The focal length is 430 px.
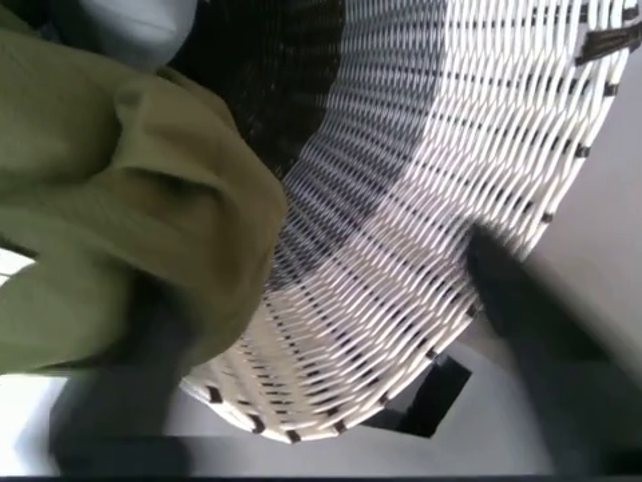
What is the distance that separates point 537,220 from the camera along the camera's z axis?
285 mm

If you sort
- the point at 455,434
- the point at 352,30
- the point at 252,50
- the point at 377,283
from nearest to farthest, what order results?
the point at 377,283, the point at 352,30, the point at 252,50, the point at 455,434

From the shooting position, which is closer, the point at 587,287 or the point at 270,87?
the point at 270,87

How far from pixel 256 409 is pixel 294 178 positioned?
11.10 inches

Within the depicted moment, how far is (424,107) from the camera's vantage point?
37.3 cm

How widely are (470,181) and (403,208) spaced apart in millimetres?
62

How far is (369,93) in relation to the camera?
0.42 meters

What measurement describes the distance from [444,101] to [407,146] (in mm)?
49

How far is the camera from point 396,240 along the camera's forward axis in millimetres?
361

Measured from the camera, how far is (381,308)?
1.090 ft

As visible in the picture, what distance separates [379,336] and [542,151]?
0.549 feet

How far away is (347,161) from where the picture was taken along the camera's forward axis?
1.424 ft

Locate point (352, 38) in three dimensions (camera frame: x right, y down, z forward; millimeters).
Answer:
(31, -203, 435)

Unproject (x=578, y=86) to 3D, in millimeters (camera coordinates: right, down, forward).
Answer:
(157, -94, 269)

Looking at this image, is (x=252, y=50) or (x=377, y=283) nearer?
(x=377, y=283)

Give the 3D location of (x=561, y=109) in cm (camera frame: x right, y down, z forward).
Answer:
(15.2, -8.4, 27.9)

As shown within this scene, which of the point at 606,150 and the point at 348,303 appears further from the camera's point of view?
the point at 606,150

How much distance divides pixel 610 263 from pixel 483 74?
0.54m

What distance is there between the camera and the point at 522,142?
0.30m

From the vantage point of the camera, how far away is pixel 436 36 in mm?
351

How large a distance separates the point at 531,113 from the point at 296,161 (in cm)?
25.9

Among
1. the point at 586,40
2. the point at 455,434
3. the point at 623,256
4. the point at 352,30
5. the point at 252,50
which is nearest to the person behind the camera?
the point at 586,40

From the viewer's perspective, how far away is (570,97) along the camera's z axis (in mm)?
273
